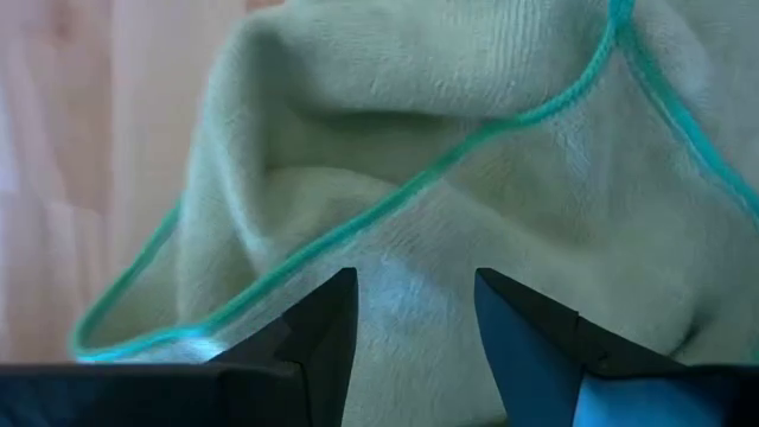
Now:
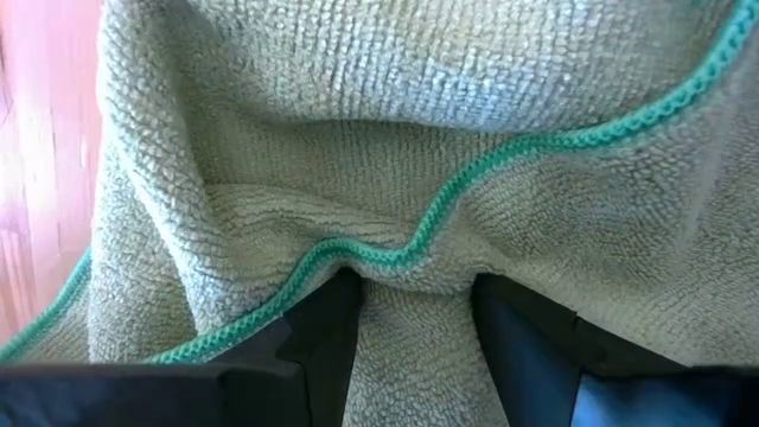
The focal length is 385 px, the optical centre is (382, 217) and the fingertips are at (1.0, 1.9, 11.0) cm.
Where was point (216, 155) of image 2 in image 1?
[281, 144]
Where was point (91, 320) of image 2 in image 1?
[182, 262]
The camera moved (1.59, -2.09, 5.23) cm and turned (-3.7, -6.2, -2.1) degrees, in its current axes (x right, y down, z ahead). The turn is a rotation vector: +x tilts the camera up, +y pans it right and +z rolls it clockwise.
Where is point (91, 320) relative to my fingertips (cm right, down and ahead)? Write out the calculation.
In image 1: (182, 262)
Lens distortion: small
Without the rotation = (182, 262) rotated by (3.7, 6.2, 2.1) degrees = (232, 229)
Shift in x = 232 - 91 = 141 px
Pixels from centre = 232 - 382 = -150 px
Depth = (focal length × move right - pixels from centre × move ahead) / shift = (385 × 1.59 - (-150) × 5.23) / 141 = (612.15 - (-784.5)) / 141 = 1396.65 / 141 = 9.9 cm
Right of the camera = (x - centre x) × depth / focal length = (91 - 382) × 9.9 / 385 = -7.5 cm
Down from the camera = (y - centre y) × depth / focal length = (320 - 217) × 9.9 / 385 = 2.6 cm
From the fingertips = (right, down, depth) - fingertips = (-7.5, 2.6, 9.9) - (1.0, 1.9, 11.0) = (-8.5, 0.7, -1.1) cm
Would closing now pinch that exact spot? no
